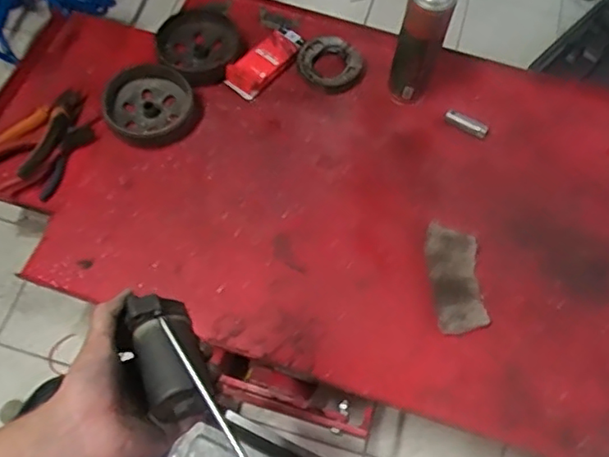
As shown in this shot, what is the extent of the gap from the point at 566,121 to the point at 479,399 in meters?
0.50

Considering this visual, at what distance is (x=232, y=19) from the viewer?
102.8 centimetres

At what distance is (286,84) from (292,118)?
6.4 centimetres

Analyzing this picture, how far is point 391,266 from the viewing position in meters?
0.83

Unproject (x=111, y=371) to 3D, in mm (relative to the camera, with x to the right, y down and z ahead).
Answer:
(-140, 103, 442)

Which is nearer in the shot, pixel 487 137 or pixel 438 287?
pixel 438 287

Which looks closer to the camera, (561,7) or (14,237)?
(14,237)

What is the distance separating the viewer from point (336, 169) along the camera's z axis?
0.92 m

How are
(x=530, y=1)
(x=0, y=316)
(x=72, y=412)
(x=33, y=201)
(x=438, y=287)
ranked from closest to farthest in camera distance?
1. (x=72, y=412)
2. (x=438, y=287)
3. (x=33, y=201)
4. (x=0, y=316)
5. (x=530, y=1)

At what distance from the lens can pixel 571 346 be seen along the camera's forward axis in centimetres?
82.3

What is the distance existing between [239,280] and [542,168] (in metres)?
0.50

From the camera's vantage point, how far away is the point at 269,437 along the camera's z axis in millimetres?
916

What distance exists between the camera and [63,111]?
3.052 feet

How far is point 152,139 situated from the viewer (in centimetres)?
92.7

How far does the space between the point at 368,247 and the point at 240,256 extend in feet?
0.59

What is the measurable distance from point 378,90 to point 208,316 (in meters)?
0.45

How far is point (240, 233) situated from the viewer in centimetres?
88.0

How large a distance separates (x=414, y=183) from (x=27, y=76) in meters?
0.60

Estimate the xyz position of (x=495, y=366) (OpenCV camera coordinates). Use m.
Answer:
(0.249, 0.179, 0.798)

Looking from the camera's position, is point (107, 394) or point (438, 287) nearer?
point (107, 394)

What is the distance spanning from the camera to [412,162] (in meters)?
0.92

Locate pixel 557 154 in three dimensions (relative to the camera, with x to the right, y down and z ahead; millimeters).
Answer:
(400, -117, 970)

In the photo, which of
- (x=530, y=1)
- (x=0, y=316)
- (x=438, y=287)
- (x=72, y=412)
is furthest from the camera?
(x=530, y=1)
